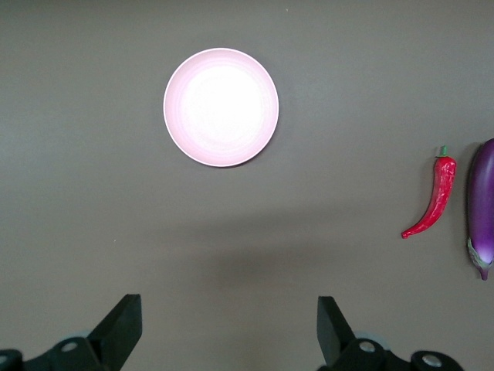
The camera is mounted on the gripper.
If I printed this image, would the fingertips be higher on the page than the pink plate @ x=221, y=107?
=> no
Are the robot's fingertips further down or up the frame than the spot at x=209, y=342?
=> up
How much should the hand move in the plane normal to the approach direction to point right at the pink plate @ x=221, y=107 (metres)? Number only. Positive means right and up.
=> [-0.038, 0.173]
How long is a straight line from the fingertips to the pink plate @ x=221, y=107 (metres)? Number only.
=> 0.414
